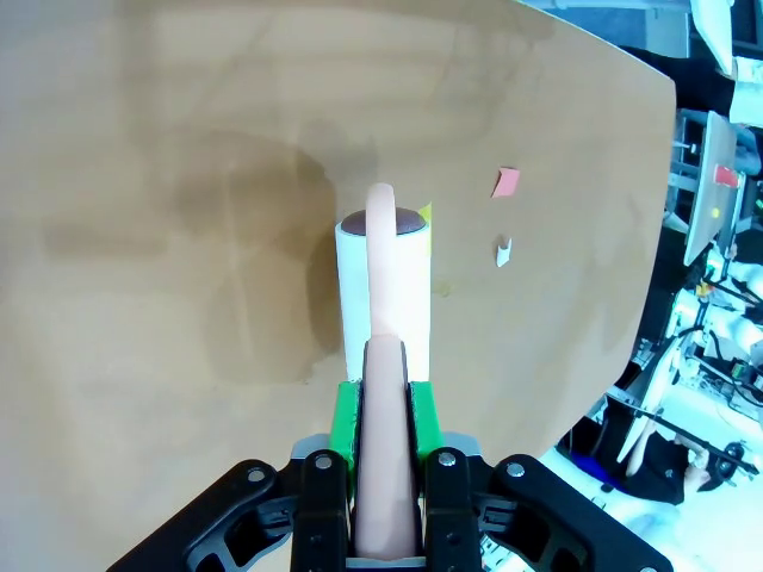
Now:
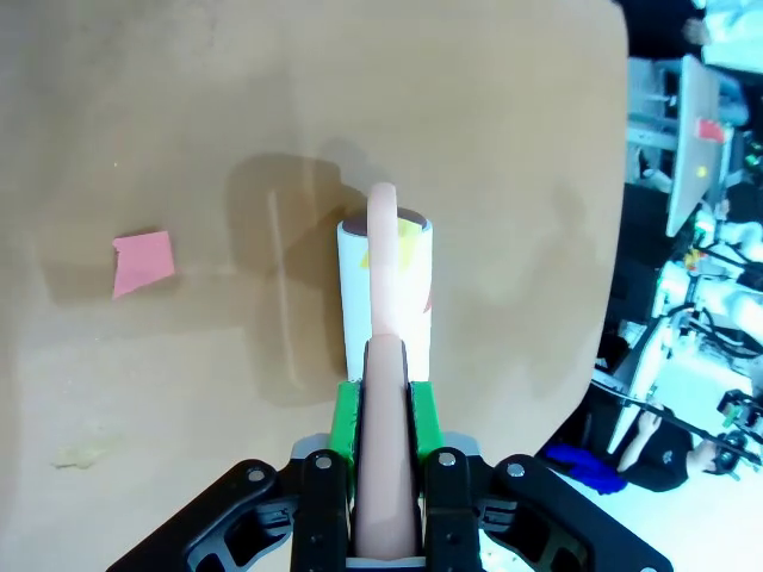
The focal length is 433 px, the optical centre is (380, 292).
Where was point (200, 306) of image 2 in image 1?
[516, 216]
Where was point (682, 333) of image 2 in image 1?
[689, 357]
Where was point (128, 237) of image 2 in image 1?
[505, 171]
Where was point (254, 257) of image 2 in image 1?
[536, 198]
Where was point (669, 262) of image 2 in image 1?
[683, 289]
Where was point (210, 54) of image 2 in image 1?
[541, 95]
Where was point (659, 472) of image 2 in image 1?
[663, 483]
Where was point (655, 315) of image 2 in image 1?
[668, 335]
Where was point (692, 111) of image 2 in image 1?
[712, 159]
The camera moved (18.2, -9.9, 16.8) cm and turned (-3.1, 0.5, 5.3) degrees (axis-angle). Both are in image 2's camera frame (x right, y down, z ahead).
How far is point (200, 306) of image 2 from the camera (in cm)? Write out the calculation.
Same point in image 1: (516, 216)
Lens distortion: too large to triangulate
Depth by eye ≈ 17.8 cm
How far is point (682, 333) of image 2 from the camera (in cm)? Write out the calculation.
Same point in image 1: (689, 357)
Lens distortion: too large to triangulate
Depth by eye ≈ 171.6 cm
